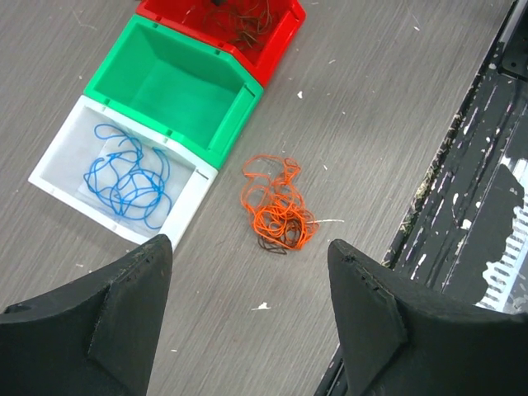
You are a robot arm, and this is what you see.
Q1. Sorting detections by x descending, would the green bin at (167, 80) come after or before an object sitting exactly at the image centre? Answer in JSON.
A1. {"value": "after"}

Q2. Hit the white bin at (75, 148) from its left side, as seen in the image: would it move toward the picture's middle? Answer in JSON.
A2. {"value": "yes"}

